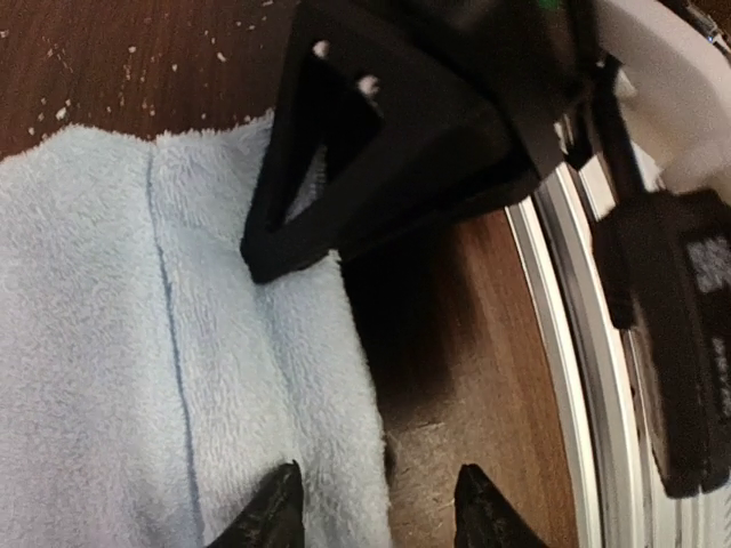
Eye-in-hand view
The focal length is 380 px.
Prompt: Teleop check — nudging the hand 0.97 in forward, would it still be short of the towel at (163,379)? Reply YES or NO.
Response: NO.

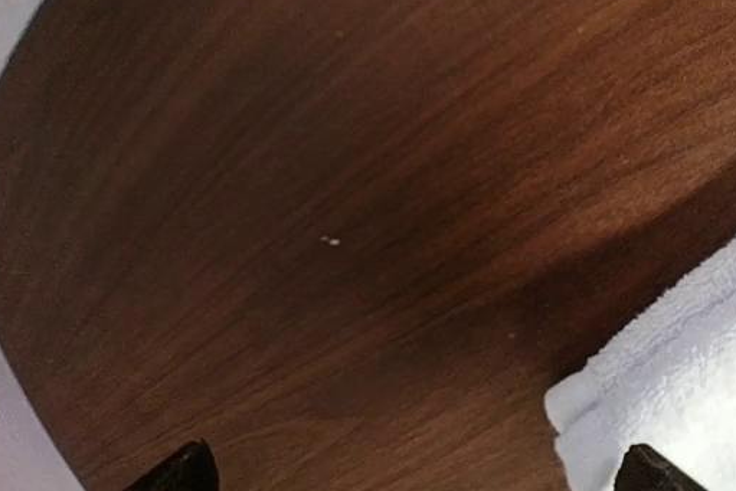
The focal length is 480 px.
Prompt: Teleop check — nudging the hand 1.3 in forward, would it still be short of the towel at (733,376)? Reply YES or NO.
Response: NO.

